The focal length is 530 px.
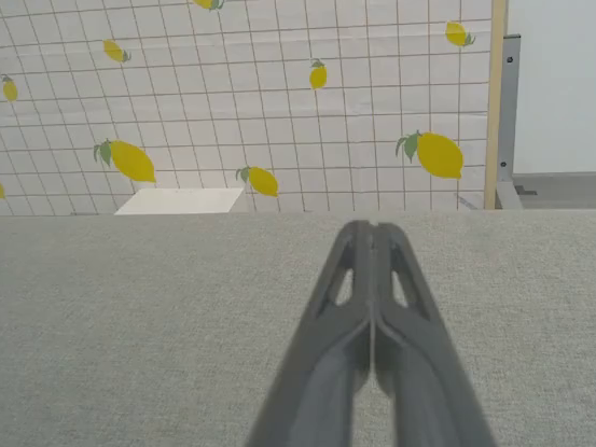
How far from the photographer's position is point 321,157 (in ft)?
3.214

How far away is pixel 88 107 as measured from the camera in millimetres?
1036

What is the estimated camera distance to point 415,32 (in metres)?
0.827

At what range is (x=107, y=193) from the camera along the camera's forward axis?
3.716 ft

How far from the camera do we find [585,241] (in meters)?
0.373

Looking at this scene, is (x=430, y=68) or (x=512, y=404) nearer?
(x=512, y=404)

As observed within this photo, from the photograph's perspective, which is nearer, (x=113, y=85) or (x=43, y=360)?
(x=43, y=360)

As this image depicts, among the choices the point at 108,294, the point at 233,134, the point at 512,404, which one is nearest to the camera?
the point at 512,404

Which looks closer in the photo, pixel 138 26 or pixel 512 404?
pixel 512 404

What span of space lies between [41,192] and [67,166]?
0.337 ft

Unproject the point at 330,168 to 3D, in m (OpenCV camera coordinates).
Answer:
(0.062, -0.101, 0.985)

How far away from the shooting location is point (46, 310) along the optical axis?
0.384 metres

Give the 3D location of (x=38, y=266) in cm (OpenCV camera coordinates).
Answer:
(-20.5, 3.4, 44.6)

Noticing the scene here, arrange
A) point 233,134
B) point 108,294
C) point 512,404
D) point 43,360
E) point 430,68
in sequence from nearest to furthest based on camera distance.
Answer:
point 512,404, point 43,360, point 108,294, point 430,68, point 233,134

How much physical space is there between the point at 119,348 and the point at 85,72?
2.627 ft

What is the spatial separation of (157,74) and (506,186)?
2.331ft

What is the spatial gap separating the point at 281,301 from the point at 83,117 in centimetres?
84.3

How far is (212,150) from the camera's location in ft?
3.357

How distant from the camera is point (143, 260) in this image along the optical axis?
43.0 centimetres

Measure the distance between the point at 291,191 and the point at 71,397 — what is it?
2.452ft

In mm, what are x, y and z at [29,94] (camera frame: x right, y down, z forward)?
(-510, -248, 1050)

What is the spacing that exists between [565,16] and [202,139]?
0.711 meters

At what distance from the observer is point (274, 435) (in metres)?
0.065
